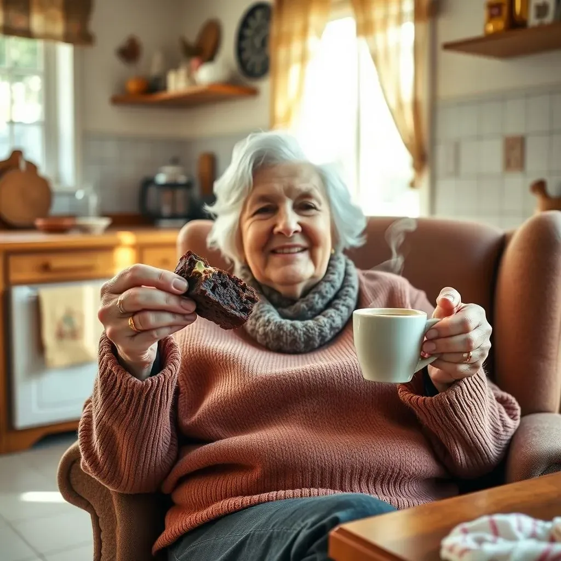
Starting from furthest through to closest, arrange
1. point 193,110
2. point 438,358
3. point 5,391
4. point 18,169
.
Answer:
point 193,110 > point 18,169 > point 5,391 > point 438,358

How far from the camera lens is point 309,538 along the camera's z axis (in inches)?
38.9

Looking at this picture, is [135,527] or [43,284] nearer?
[135,527]

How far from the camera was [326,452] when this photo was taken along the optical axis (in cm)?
131

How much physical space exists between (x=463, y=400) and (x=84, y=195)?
10.6 ft

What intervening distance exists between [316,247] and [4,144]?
295 cm

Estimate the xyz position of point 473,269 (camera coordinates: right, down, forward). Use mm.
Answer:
(451, -26, 1743)

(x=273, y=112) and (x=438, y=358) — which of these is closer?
(x=438, y=358)

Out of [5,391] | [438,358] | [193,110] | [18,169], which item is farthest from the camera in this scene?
[193,110]

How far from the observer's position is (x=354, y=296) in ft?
5.20

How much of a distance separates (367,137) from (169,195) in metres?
1.23

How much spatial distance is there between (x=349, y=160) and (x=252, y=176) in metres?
2.11

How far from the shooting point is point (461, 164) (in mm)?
3078

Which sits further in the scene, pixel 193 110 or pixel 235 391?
pixel 193 110

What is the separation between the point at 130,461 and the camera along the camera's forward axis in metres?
1.30

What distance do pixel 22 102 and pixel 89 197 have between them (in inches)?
24.7

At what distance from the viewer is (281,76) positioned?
3771mm

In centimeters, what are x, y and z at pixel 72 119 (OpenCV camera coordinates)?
(-116, -89, 414)

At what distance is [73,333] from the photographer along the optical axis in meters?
3.26

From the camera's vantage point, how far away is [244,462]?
1.32 m

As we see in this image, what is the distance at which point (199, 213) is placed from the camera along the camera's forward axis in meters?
4.16

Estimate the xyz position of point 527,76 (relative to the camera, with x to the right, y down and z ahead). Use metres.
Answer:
(0.94, -0.77, 2.82)

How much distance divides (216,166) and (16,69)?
1219 mm
